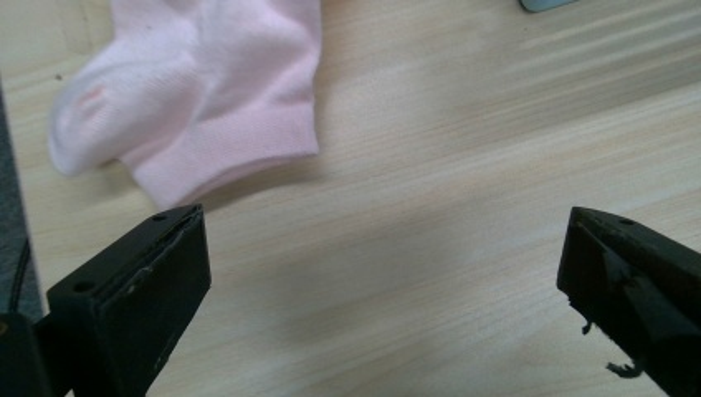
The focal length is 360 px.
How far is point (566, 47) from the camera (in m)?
0.146
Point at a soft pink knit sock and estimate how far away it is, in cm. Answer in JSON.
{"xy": [189, 103], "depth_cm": 12.5}
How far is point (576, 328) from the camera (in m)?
0.132
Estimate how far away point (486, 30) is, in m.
0.146
